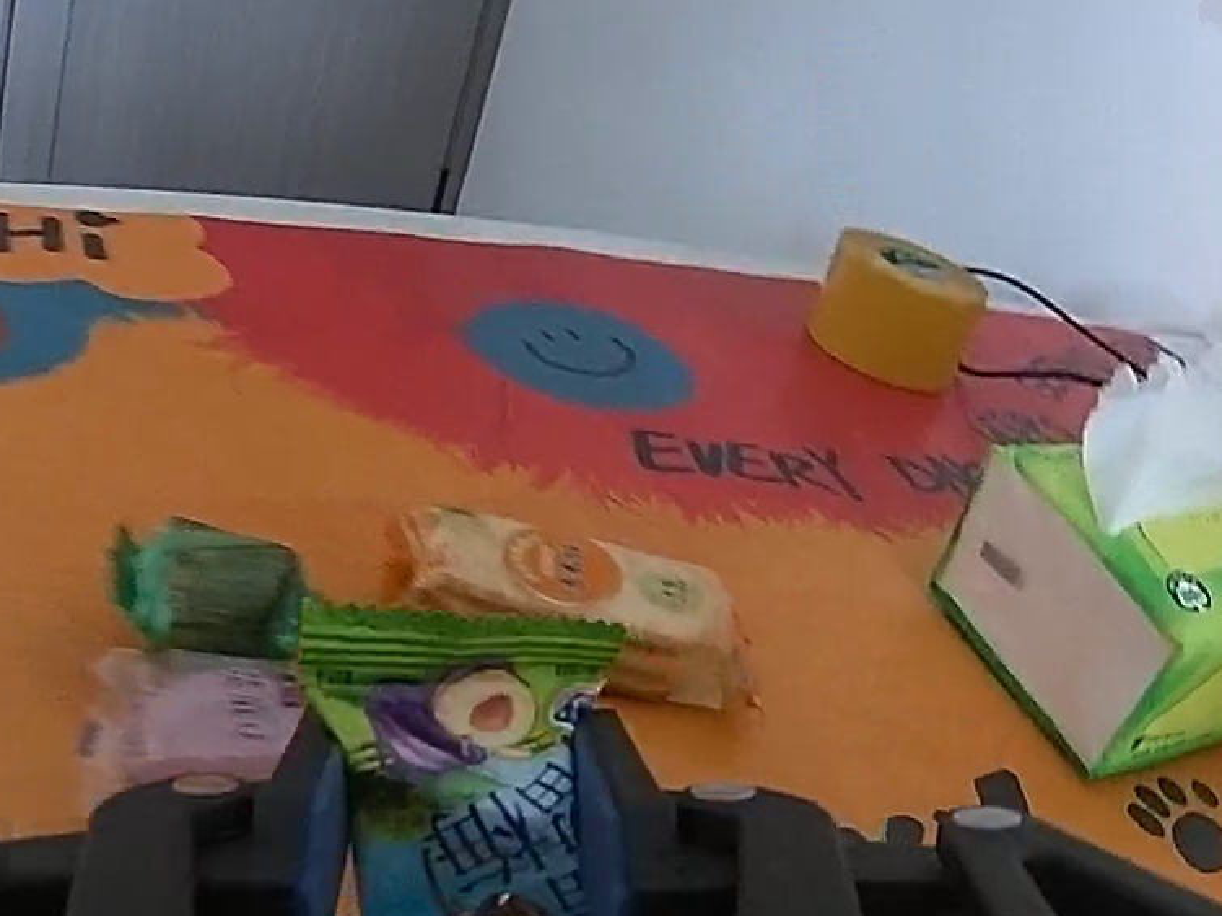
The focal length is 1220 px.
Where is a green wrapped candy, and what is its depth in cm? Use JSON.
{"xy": [205, 583], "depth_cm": 25.4}
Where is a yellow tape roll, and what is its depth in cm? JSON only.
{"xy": [897, 327], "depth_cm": 52.6}
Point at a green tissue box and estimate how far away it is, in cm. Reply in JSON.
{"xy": [1157, 615], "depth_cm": 29.1}
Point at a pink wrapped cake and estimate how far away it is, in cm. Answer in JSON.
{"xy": [197, 721], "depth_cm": 22.9}
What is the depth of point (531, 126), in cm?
182.7
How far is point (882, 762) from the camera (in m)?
0.30
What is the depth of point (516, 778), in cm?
13.6
